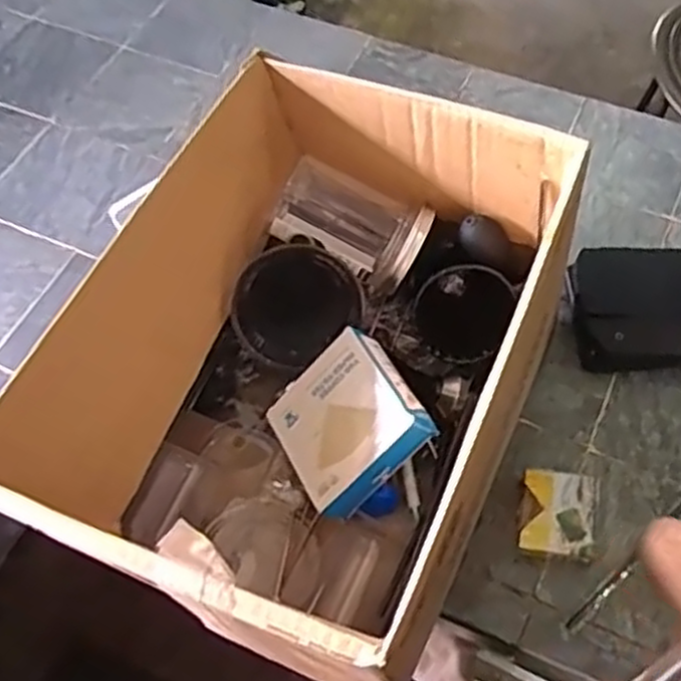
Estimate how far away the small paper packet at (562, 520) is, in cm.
67.2
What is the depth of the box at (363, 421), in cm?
62.5
